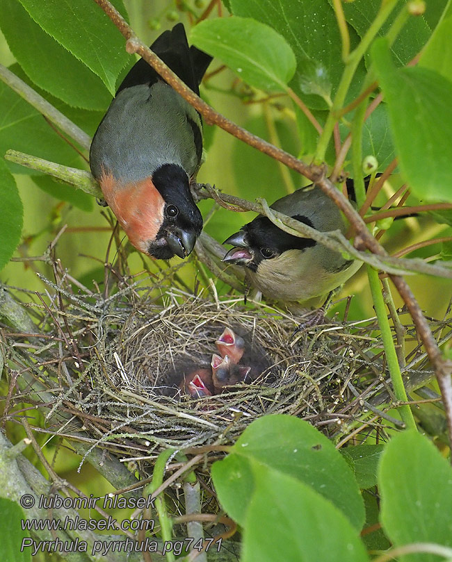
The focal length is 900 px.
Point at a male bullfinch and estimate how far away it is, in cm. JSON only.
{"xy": [154, 151], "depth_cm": 58.2}
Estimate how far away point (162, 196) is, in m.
0.561
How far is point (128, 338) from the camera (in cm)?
56.3
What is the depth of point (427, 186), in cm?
34.3
